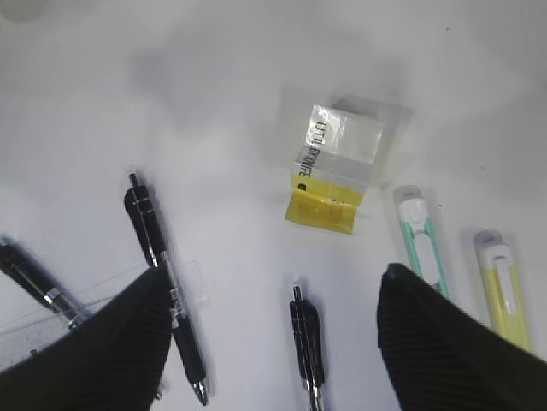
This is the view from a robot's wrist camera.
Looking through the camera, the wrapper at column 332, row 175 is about 0.211 m away.
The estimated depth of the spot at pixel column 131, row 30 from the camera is 0.263 m.
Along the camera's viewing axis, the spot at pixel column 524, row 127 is 0.231 m out.
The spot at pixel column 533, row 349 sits 0.235 m from the camera.
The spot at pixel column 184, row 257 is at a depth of 0.263 m.
